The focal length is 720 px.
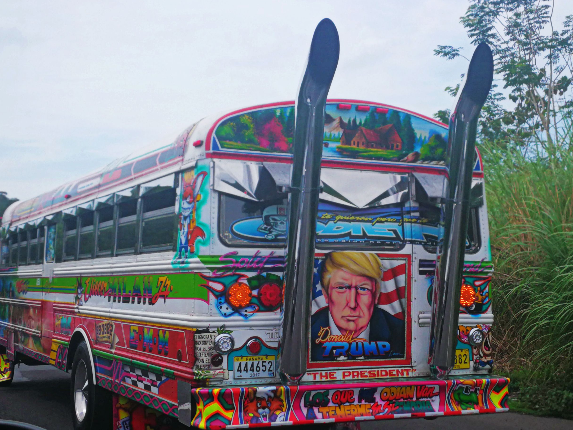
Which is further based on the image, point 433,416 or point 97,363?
point 97,363

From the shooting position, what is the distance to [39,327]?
9422mm

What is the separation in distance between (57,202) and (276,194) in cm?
449

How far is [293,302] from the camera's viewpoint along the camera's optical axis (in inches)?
199

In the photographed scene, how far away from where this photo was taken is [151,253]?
19.5 feet

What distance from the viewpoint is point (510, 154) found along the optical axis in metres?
11.7

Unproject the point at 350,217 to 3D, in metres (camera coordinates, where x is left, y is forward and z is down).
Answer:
(-0.50, 5.64, 0.02)

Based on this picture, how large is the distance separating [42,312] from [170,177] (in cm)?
453

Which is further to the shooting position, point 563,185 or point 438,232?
point 563,185

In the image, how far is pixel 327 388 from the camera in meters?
5.13

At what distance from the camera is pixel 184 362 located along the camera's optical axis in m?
5.14

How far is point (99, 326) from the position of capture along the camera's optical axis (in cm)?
716

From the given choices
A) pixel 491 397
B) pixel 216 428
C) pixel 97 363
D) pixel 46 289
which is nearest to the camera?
pixel 216 428

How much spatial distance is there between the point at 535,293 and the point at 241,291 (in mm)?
5218

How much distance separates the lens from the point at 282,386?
16.5 feet

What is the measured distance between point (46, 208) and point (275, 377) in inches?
215

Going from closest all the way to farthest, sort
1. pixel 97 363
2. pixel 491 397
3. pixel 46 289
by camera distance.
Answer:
pixel 491 397 → pixel 97 363 → pixel 46 289

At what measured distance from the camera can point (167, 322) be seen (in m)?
5.51

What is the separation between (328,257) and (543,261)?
16.3ft

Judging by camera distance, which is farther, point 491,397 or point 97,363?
point 97,363

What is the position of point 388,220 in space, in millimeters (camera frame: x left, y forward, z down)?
(-814, 5753, 41)

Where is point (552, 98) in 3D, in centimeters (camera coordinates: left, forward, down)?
(-626, 1686, -274)

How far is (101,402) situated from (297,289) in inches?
114
